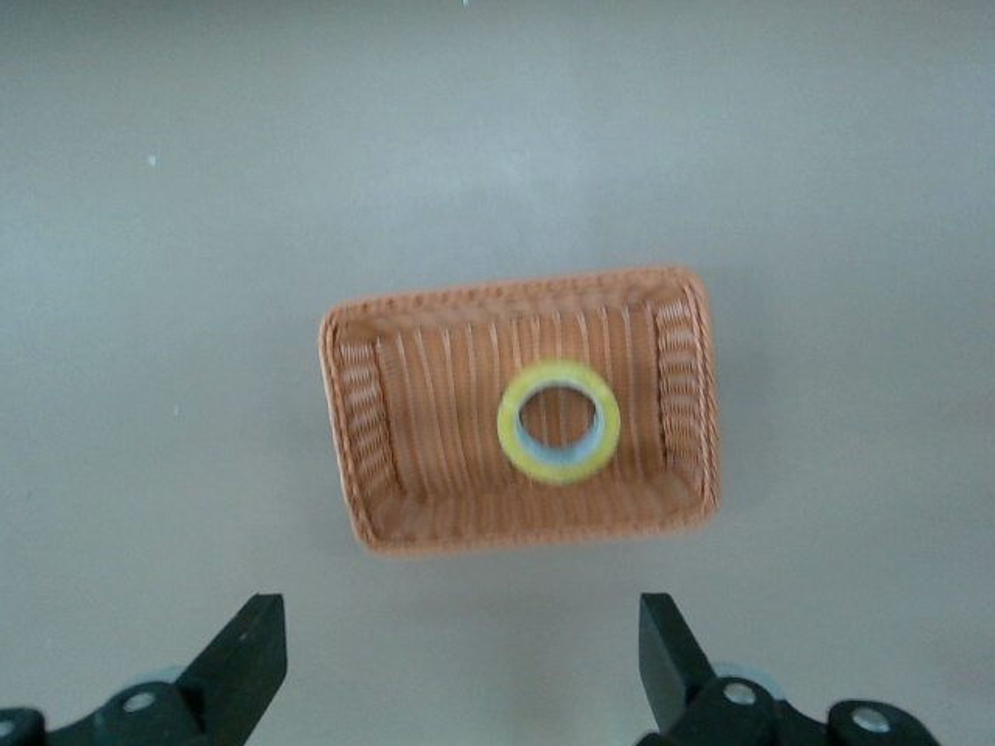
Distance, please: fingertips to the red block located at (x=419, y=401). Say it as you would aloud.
No red block visible.
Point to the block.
No block visible.
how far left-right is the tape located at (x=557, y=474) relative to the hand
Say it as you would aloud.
Right: six centimetres.
